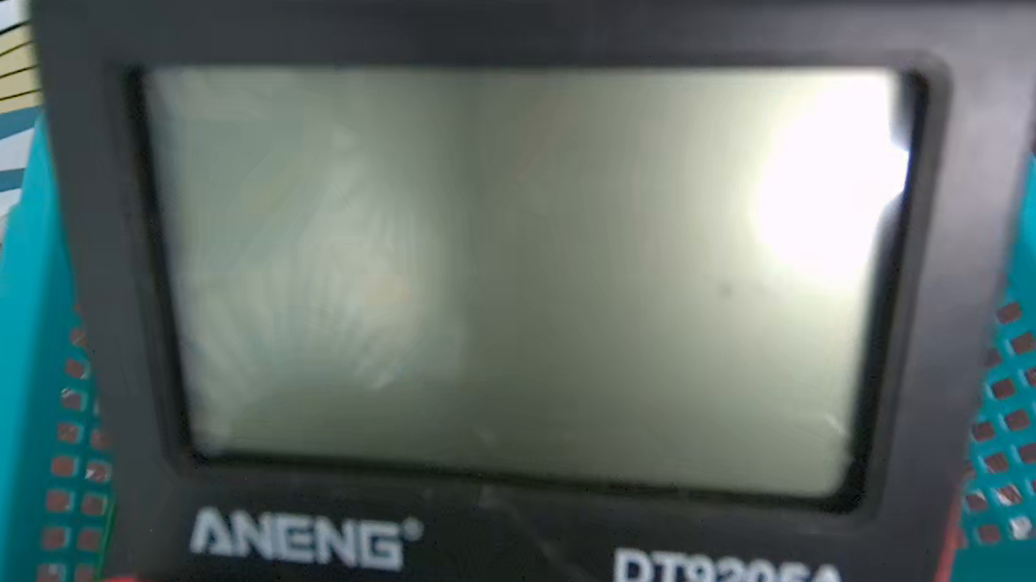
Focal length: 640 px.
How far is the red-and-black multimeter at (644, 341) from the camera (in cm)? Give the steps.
True size ~ 7.8 cm
Edges: (91, 341), (986, 341)
Size in the image = 986 - 91 = 895 px
Distance from the camera = focal length * true size / size in the image = 640 * 7.8 / 895 = 5.6 cm
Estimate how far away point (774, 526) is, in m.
0.057
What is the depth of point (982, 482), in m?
0.235
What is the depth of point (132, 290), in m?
0.058
